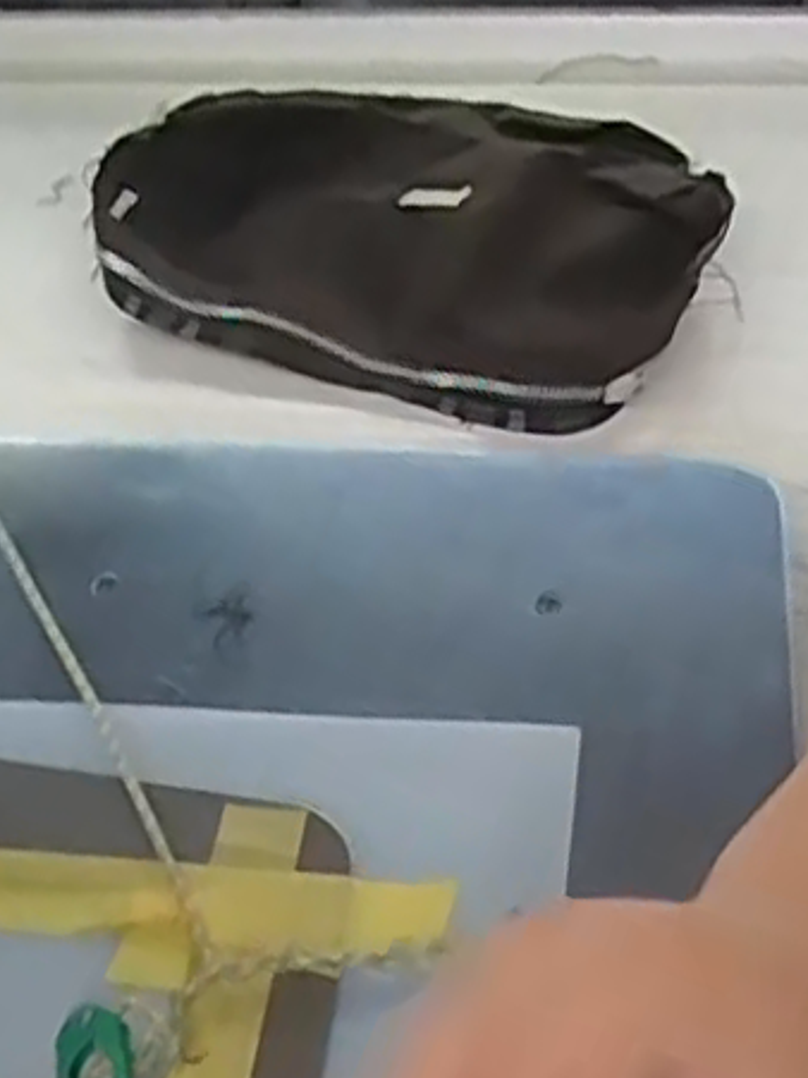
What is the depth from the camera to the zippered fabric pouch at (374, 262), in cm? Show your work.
Opposite edges: (91, 210), (697, 290)
Physical size across the view ≈ 26.5 cm
Apparent size = √((697 − 91)² + (290 − 210)²) = 611 px
Focal length ≈ 1350 px
Distance from the camera = focal length × physical size ÷ apparent size = 1350 × 26.5 ÷ 611 = 58.6 cm
